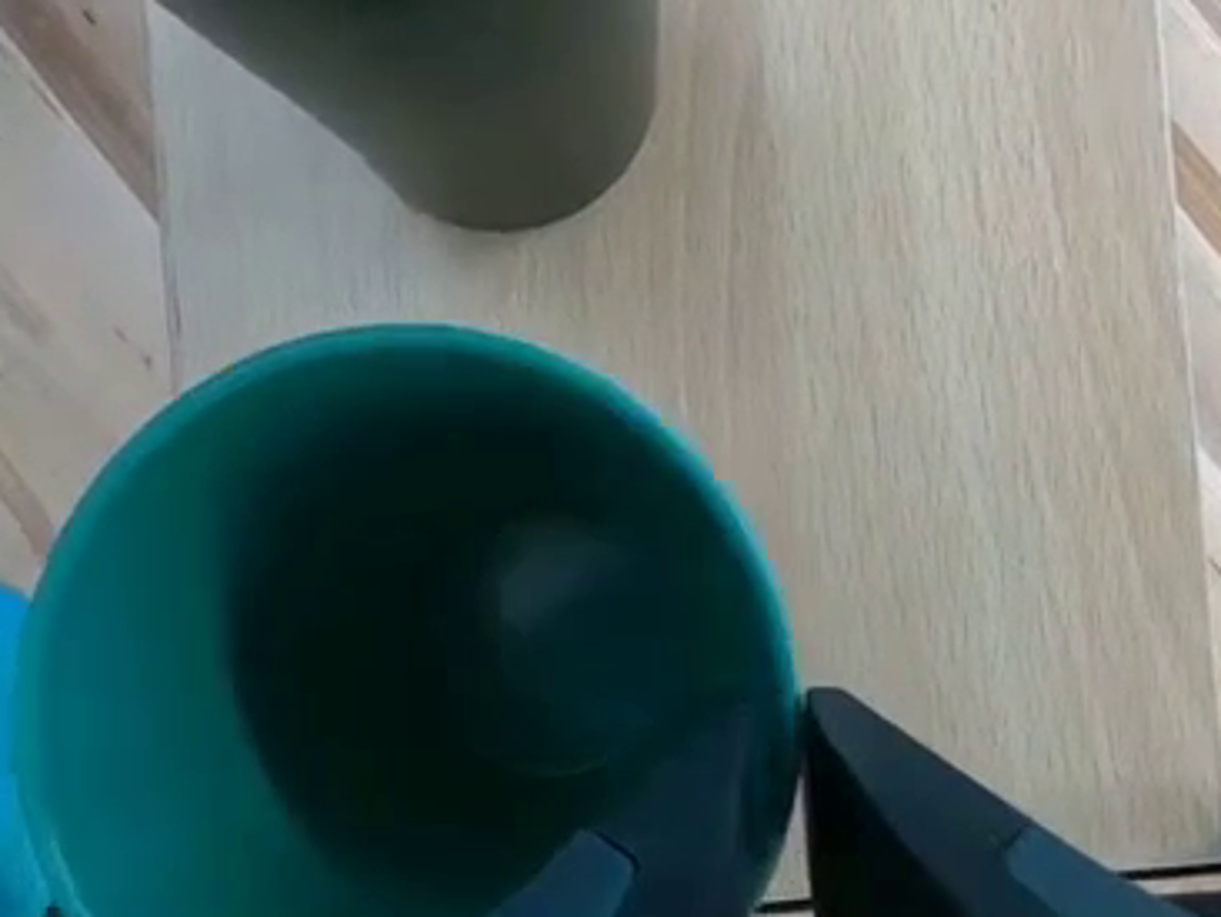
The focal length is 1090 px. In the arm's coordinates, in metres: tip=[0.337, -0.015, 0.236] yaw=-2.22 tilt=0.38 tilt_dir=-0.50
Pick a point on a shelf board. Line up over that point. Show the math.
Shelf board: at (995, 345)
Where the gripper would land: (762, 621)
Error right in the picture ≈ 0.044 m
Error up in the picture ≈ 0.060 m
Picture right, in the arm's axes = (cos(yaw), sin(yaw)) = (cos(-2.22), sin(-2.22)) = (-0.605, -0.797)
Picture up, in the arm's axes = (-sin(yaw), cos(yaw)) = (0.797, -0.605)
Move = error right · picture right + error up · picture up = 0.044 · (-0.605, -0.797) + 0.060 · (0.797, -0.605) = (0.021, -0.071) m
Goal = tip + move = (0.337, -0.015) + (0.021, -0.071) = (0.358, -0.086) m
Length of the move = √(0.021² + (-0.071)²) = 0.074 m
Lined up before the move (within 0.02 m)? 0.074 ≥ 0.02, so no
